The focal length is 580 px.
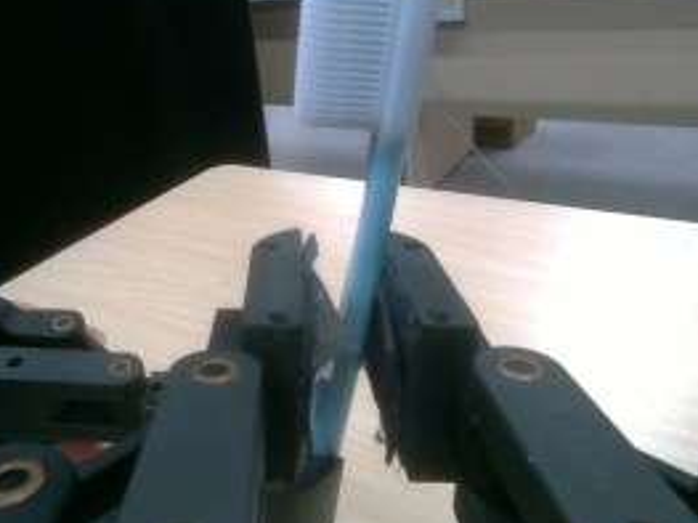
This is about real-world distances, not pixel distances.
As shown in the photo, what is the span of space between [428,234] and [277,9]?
1.50 meters

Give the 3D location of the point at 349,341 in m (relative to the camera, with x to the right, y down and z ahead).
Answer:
(0.000, 0.011, 0.082)

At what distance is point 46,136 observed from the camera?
1247 mm

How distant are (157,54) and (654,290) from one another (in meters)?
1.31

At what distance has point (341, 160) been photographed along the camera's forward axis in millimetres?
2329

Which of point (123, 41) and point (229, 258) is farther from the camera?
point (123, 41)

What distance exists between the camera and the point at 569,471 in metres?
0.06

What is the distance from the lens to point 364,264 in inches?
3.24

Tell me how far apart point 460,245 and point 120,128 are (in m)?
1.22

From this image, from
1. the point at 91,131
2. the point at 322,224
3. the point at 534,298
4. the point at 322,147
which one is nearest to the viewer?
the point at 534,298

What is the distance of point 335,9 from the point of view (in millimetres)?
82

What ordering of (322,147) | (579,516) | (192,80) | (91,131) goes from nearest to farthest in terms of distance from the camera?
1. (579,516)
2. (91,131)
3. (192,80)
4. (322,147)

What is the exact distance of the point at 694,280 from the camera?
391 mm

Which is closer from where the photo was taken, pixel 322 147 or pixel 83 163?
pixel 83 163

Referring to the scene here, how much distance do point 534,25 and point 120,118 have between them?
1.05m

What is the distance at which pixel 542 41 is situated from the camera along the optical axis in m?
1.44

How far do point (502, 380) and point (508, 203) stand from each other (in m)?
0.45

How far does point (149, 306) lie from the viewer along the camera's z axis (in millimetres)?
418

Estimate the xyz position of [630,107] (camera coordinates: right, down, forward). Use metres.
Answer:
(0.662, -0.367, 1.431)

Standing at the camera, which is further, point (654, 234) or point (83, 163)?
point (83, 163)

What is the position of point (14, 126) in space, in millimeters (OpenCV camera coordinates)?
(-732, -296, 1177)

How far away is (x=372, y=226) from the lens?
0.261 feet

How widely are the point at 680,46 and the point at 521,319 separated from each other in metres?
1.24
